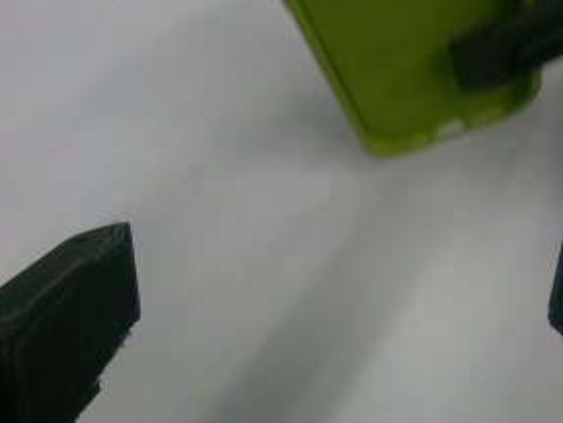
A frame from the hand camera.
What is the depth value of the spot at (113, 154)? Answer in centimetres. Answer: 20.7
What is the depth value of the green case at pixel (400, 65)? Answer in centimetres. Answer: 16.2
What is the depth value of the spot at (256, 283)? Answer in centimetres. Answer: 18.3
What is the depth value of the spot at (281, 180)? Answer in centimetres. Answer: 20.6
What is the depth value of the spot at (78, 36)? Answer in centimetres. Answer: 23.9
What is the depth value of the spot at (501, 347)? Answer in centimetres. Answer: 17.6
